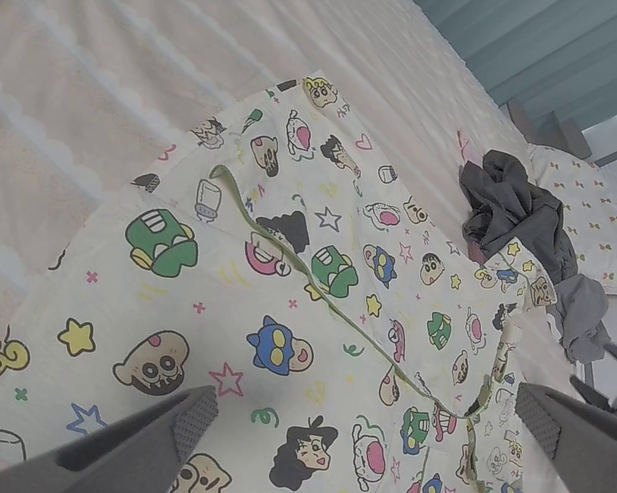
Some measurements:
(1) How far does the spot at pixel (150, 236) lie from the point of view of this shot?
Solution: Somewhere near 8.2 in.
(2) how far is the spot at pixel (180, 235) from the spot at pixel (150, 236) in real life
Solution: I get 0.8 in.
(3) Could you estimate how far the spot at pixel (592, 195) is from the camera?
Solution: Estimated at 35.7 in.
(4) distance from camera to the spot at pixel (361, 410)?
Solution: Around 10.4 in.
